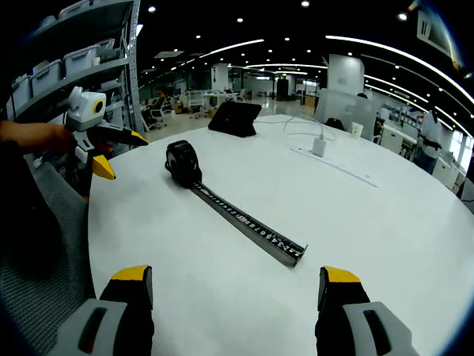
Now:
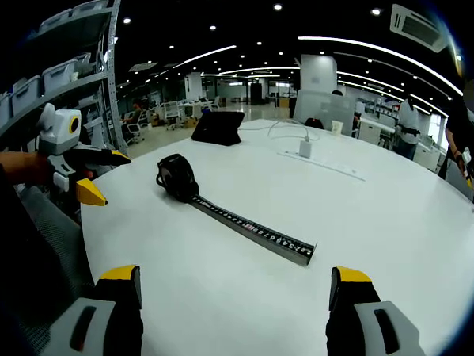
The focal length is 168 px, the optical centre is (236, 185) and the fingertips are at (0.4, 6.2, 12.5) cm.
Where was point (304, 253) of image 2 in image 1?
[292, 254]
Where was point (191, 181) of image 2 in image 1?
[195, 168]
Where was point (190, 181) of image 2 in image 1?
[194, 168]
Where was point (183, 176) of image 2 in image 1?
[188, 162]
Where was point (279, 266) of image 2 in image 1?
[265, 264]
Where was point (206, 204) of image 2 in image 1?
[206, 191]
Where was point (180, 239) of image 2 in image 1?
[174, 223]
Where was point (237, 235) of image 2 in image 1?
[230, 226]
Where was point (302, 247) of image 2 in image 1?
[291, 248]
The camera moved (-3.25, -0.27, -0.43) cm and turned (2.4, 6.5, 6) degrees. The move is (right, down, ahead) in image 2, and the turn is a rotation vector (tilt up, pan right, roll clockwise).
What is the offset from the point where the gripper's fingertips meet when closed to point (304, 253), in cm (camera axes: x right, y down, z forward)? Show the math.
Same point in image 1: (292, 254)
Lens distortion: too large to triangulate
Depth by eye ≈ 19.2 cm
Right of the camera ≈ 8.9 cm
Down from the camera ≈ 8.7 cm
Offset = (right, down, depth) - fingertips = (8.9, 8.7, 19.2) - (0.4, 6.2, 12.5) = (8.5, 2.5, 6.7) cm
Between the fingers? no
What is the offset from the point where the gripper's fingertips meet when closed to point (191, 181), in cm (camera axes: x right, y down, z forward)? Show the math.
Same point in image 1: (195, 168)
Lens distortion: small
Corrected for the turn = (195, 168) rotated by (-2.4, -6.5, -6) degrees = (173, 180)
Disparity in x = 173 - 191 = -18 px
Pixels from centre = 173 - 236 = -63 px
Depth = (focal length · move right - pixels from centre · move ahead) / disparity = (168 · (-3.25) - (-63) · (-0.43)) / (-18) = (-546 - 27.09) / (-18) = -573.09 / (-18) = 31.8 cm
Right of the camera ≈ -8.6 cm
Down from the camera ≈ -0.9 cm
Offset = (right, down, depth) - fingertips = (-8.6, -0.9, 31.8) - (0.4, 6.2, 12.5) = (-9.0, -7.1, 19.3) cm
Between the fingers? no
